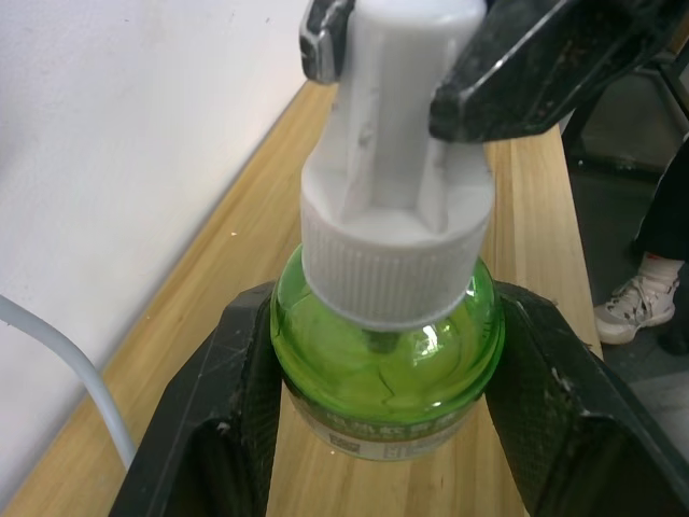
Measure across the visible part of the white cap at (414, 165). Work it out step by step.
Real size ≈ 2.4 cm
Edges: (305, 165), (486, 165)
Size in the image = 486 - 305 = 181 px
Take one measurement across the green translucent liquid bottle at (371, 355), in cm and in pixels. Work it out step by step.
Real size ≈ 3.7 cm
Edges: (275, 348), (495, 364)
Size in the image = √((495 - 275)² + (364 - 348)²) = 221 px
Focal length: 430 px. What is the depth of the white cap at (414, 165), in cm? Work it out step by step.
Depth = focal length × real size / size in the image = 430 × 2.4 / 181 = 5.7 cm
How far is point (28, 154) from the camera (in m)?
0.20
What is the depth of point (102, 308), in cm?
27.3
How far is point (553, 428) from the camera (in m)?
0.06
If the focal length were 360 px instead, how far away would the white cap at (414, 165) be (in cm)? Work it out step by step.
Depth = focal length × real size / size in the image = 360 × 2.4 / 181 = 4.8 cm
